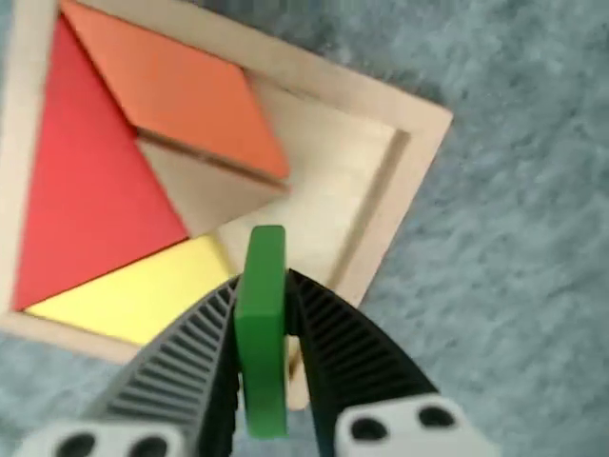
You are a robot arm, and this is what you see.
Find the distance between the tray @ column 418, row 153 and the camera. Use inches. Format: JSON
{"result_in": 4.9}
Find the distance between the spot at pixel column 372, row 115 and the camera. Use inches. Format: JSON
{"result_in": 4.7}
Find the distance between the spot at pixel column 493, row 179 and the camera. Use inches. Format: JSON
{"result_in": 5.4}
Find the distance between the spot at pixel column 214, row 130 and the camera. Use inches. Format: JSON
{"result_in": 4.8}
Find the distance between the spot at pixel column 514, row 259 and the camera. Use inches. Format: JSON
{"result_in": 5.9}
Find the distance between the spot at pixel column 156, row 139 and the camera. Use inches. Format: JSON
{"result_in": 4.9}
